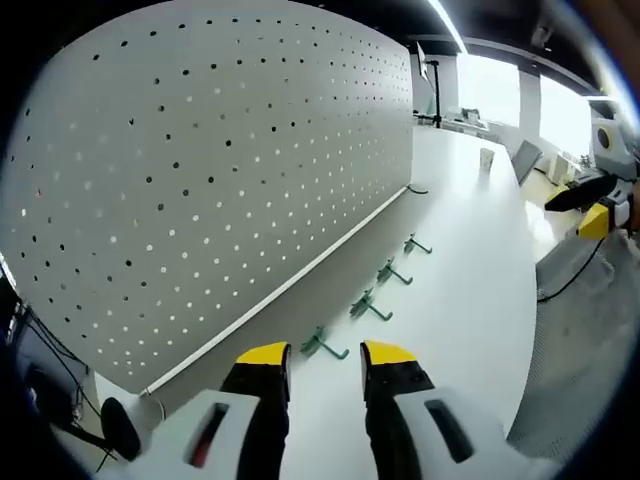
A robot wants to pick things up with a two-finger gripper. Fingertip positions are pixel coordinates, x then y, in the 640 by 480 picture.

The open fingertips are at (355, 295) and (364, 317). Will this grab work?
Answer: Yes

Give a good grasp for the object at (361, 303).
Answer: [[354, 285], [372, 327]]

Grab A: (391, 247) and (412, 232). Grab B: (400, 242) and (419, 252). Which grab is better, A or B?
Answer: B

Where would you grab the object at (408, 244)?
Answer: [[399, 252], [419, 236]]

